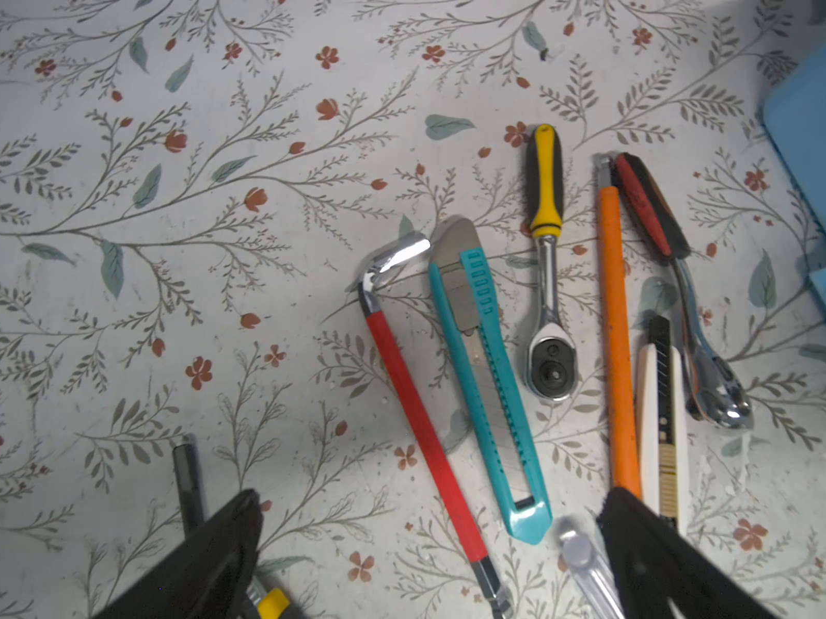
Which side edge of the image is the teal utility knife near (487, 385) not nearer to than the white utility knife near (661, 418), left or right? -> Right.
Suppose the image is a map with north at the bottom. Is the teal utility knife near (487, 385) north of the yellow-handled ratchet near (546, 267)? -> Yes.
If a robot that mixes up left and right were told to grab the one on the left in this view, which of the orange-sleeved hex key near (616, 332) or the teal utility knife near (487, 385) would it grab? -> The orange-sleeved hex key.
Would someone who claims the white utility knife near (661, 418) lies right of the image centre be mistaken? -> No.
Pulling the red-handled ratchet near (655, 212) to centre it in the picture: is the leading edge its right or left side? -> Left.
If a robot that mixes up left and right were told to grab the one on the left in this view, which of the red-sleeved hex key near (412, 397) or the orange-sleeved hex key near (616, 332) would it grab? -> The orange-sleeved hex key.
